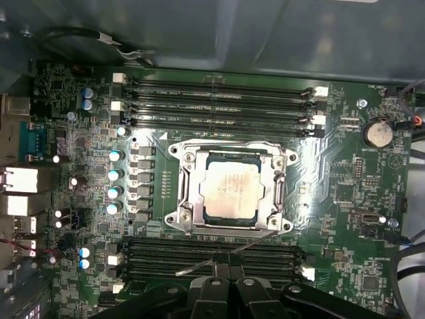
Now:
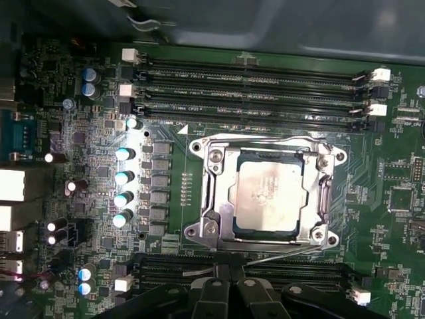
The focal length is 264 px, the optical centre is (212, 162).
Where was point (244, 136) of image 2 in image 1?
[212, 141]
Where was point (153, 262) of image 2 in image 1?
[140, 244]
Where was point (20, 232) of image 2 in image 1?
[34, 218]
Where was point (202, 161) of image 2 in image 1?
[179, 161]
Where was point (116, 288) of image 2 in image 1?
[109, 263]
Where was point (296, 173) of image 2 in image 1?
[254, 171]
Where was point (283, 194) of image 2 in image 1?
[243, 188]
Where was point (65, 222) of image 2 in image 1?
[69, 211]
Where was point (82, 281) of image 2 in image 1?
[83, 258]
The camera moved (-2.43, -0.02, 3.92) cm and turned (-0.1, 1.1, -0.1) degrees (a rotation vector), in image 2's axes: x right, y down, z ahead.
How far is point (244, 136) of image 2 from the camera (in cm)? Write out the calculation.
Same point in image 1: (212, 141)
Lens distortion: small
Corrected for the turn = (212, 141) rotated by (0.1, -1.1, 0.1) degrees = (207, 141)
Shift in x = 207 - 244 = -37 px
Pixels from centre = 207 - 212 = -5 px
Depth = (focal length · move right - pixels from centre · move ahead) / shift = (264 · (-2.43) - (-5) · 3.92) / (-37) = (-641.52 - (-19.6)) / (-37) = -621.92 / (-37) = 16.8 cm
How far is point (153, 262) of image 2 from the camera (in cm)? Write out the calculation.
Same point in image 1: (140, 244)
Lens distortion: small
Corrected for the turn = (140, 244) rotated by (0.1, -1.1, 0.1) degrees = (134, 244)
Shift in x = 134 - 153 = -19 px
Pixels from centre = 134 - 212 = -78 px
Depth = (focal length · move right - pixels from centre · move ahead) / shift = (264 · (-2.43) - (-78) · 3.92) / (-19) = (-641.52 - (-305.76)) / (-19) = -335.76 / (-19) = 17.7 cm
